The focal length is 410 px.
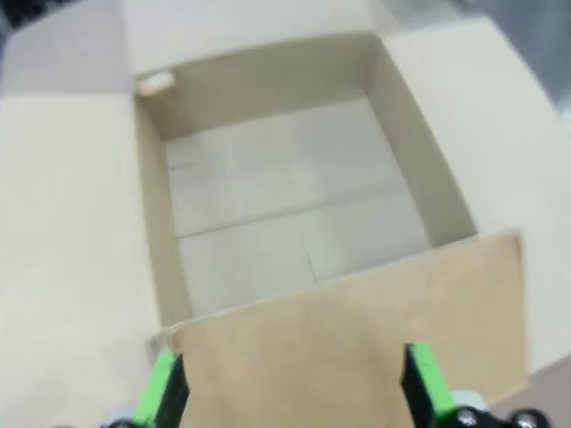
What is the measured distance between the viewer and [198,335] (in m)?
0.224

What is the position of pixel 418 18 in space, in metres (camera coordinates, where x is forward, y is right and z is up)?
(1.644, 0.600, 0.894)

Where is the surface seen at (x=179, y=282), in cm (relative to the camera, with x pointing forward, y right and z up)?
(36.5, -9.7, -6.2)

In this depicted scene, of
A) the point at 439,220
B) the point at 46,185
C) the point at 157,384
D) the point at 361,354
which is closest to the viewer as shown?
the point at 157,384

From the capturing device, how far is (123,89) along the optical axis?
1.605 ft

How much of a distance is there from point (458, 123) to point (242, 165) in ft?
0.742

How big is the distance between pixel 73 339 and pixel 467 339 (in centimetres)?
26.5

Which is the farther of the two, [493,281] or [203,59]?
[203,59]

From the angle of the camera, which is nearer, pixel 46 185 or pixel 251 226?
pixel 46 185

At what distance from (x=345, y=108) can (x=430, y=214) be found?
0.164 meters

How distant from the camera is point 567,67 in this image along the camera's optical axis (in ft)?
5.109

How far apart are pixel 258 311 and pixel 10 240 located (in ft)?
0.643

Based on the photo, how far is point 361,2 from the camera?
375mm

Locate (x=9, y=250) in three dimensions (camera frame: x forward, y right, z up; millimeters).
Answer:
(252, -203, -24)

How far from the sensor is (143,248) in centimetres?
29.4

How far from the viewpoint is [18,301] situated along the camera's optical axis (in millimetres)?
239

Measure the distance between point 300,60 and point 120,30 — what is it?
1.066ft

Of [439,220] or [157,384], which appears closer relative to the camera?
[157,384]

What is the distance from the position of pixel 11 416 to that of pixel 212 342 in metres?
0.151

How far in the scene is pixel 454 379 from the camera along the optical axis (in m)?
0.233

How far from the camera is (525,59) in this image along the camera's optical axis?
62.07 inches

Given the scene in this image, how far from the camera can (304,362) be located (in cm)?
22.8

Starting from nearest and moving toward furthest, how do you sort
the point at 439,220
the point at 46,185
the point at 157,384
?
the point at 157,384 < the point at 46,185 < the point at 439,220
